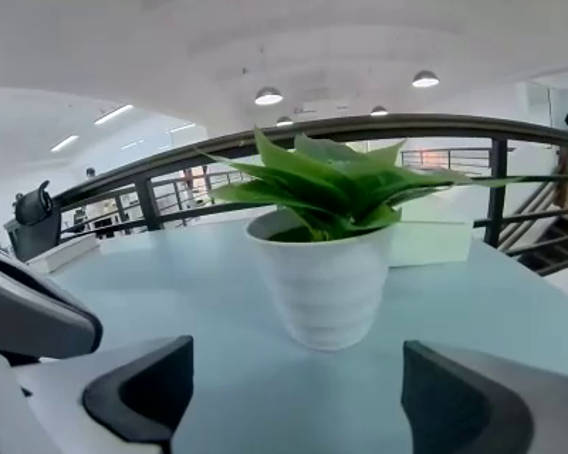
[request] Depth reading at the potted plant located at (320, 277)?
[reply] 12 centimetres
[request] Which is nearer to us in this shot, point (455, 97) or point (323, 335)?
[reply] Point (323, 335)
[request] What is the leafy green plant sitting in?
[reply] The plant is in a white ridged pot.
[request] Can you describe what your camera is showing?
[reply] A green plant in a white pot stands on a pale blue-grey table between two dark-tipped gripper fingers, with dark railings and a bright white interior behind it.
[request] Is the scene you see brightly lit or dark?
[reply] Brightly lit
